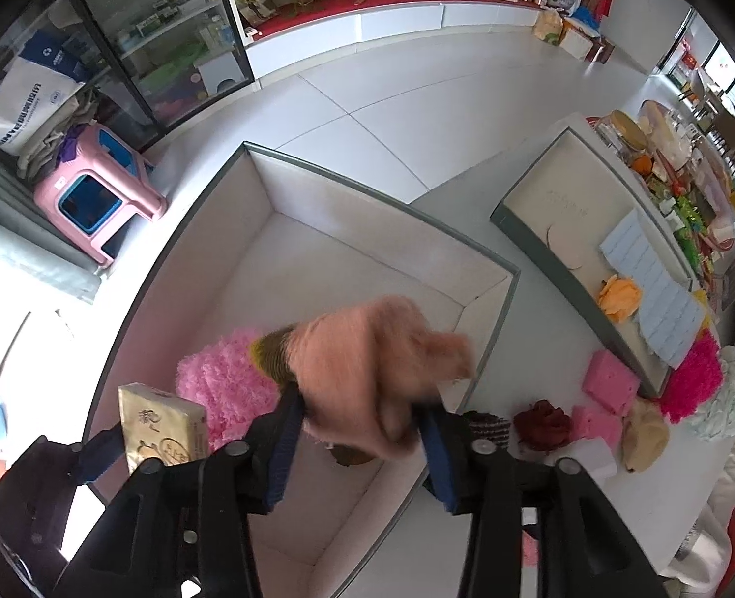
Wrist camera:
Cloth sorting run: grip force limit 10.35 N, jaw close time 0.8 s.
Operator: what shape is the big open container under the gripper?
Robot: It's a rectangular box with straight sides.
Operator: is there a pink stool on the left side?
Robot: yes, a pink one
Operator: Can you tell how far the blurred peach plush cloth near x=367, y=366 is from the camera? Answer in m.
Robot: 0.097 meters.
Operator: How far is the spot near x=164, y=436 from where the picture was taken? Answer in m.
Robot: 0.113 meters.
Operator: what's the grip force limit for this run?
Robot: 10.35 N
Operator: How far is the orange cloth near x=619, y=295 from where the picture was taken? Answer in m.
Robot: 0.228 meters.
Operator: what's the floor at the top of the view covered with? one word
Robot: Tiles
